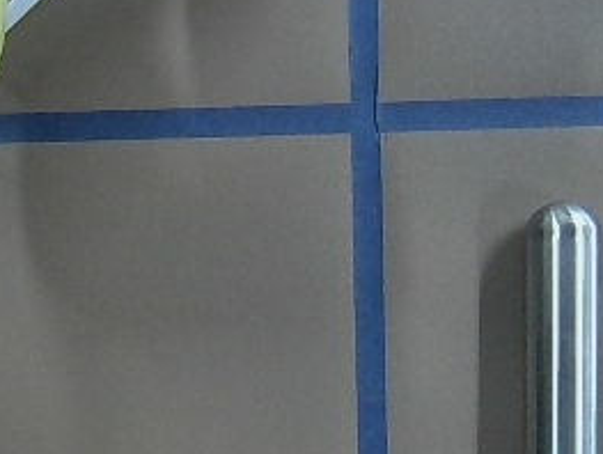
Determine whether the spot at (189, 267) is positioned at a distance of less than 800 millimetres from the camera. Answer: Yes
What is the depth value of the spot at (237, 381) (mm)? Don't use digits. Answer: Three hundred forty-nine millimetres
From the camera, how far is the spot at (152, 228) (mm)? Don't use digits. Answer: Three hundred fifty-one millimetres
